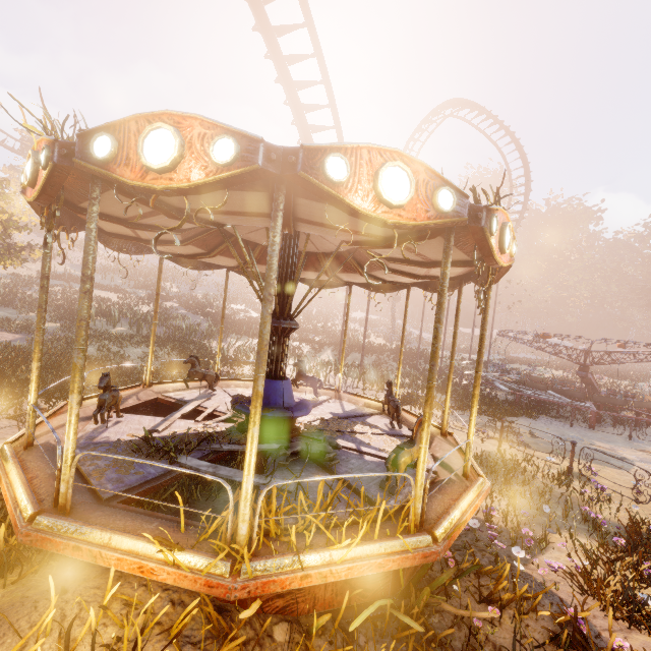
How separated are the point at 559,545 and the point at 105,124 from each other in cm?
888

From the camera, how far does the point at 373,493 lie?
4441 mm

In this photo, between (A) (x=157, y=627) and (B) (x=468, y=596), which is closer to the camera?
(A) (x=157, y=627)

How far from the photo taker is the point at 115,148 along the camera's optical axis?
2.83 metres

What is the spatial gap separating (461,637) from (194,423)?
16.9 feet

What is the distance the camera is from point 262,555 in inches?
118

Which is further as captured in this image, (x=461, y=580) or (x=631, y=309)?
(x=631, y=309)

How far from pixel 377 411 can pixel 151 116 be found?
7.68m

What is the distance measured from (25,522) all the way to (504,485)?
9.10m

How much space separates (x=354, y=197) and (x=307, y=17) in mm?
11802

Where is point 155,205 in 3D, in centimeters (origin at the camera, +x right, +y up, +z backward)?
(-200, 141, -383)

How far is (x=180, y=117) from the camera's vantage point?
108 inches

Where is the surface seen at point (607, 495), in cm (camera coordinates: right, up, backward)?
(663, -400, -765)

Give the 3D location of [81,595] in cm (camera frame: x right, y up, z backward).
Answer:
(-215, -238, -287)

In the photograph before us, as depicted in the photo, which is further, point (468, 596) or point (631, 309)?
point (631, 309)

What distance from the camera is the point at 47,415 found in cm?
549

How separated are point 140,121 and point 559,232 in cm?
8676

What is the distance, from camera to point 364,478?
4.90 m

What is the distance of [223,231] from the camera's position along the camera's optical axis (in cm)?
679

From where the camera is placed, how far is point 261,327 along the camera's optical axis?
2.92 metres

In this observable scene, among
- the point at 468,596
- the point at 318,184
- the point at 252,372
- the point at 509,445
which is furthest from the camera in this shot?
the point at 252,372

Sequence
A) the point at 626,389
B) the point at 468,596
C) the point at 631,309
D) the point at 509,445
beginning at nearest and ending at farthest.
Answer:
the point at 468,596
the point at 509,445
the point at 626,389
the point at 631,309

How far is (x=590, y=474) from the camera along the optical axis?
370 inches
